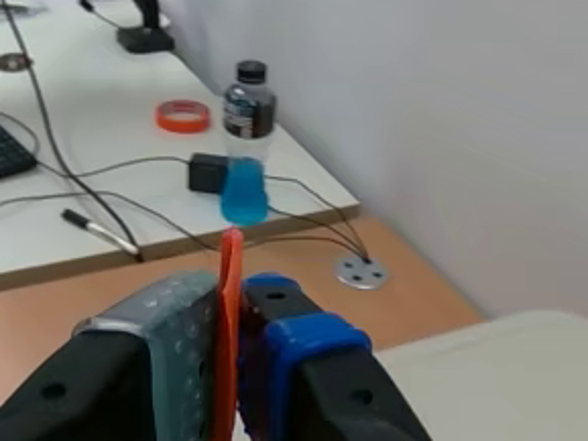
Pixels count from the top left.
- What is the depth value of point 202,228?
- Approx. 108.8 cm
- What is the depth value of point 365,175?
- Approx. 118.6 cm
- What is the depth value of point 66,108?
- Approx. 137.0 cm
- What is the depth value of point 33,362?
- Approx. 86.2 cm
